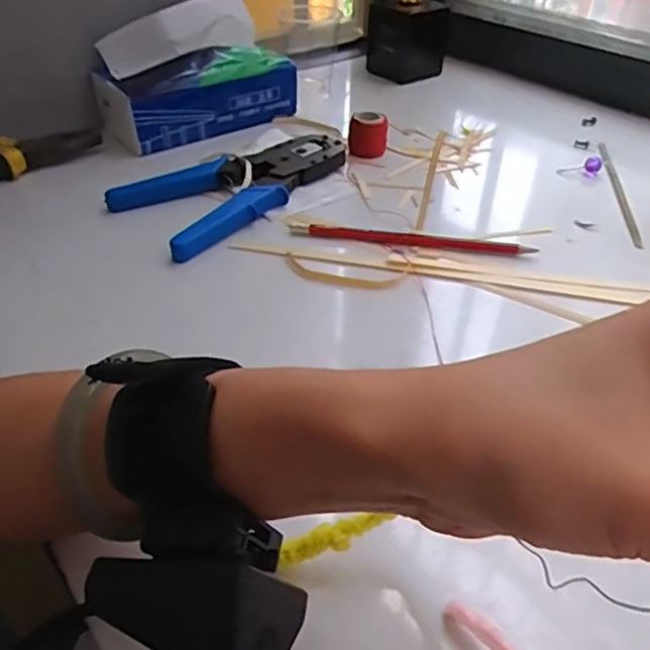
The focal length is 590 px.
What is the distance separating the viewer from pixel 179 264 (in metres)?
0.410

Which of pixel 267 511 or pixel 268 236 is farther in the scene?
pixel 268 236

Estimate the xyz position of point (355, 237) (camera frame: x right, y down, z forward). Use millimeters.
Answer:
(22, -63, 430)

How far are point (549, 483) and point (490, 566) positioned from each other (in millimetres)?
139

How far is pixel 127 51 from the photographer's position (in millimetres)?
532

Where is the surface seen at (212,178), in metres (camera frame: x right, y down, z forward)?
(-0.091, -0.119, 0.481)

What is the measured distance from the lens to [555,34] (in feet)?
2.192

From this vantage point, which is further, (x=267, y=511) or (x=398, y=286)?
(x=398, y=286)

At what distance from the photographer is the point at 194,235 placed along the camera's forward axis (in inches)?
16.35

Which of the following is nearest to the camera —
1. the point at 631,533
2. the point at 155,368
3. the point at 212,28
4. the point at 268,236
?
the point at 631,533

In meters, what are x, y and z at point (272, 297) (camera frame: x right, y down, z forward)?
(-0.035, -0.018, 0.395)

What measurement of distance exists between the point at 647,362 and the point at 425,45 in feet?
2.169

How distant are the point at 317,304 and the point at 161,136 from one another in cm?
26.2

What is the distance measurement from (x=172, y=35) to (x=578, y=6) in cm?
52.1

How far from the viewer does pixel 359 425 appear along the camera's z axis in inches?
5.68

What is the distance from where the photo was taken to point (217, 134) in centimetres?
57.5

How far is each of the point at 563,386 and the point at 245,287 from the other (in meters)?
0.294

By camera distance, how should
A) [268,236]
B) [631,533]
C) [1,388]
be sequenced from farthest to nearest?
[268,236] > [1,388] > [631,533]

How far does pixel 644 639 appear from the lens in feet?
0.718

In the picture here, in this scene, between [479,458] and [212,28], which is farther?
[212,28]

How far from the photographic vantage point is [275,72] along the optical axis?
575 mm

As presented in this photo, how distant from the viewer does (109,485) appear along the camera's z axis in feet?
0.607

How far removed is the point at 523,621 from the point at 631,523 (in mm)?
131
